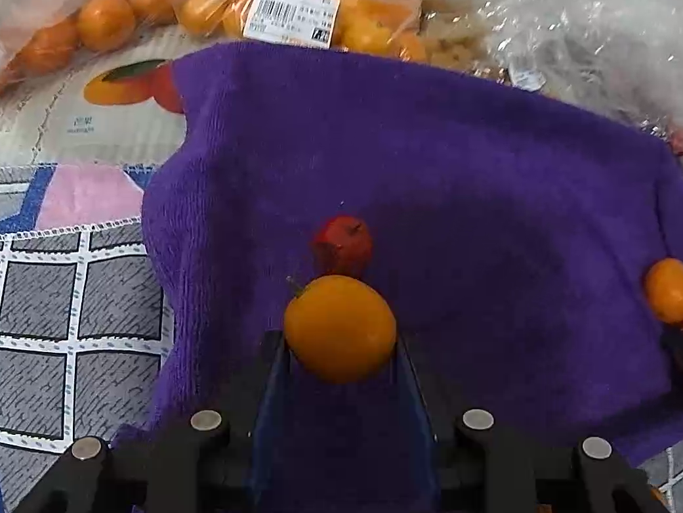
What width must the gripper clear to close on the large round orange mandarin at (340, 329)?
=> 2.9cm.
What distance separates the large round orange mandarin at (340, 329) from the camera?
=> 10.4cm.
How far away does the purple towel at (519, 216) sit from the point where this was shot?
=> 20.2cm.
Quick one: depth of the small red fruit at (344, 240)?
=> 15.1cm.
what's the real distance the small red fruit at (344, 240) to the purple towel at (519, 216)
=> 10.9cm.
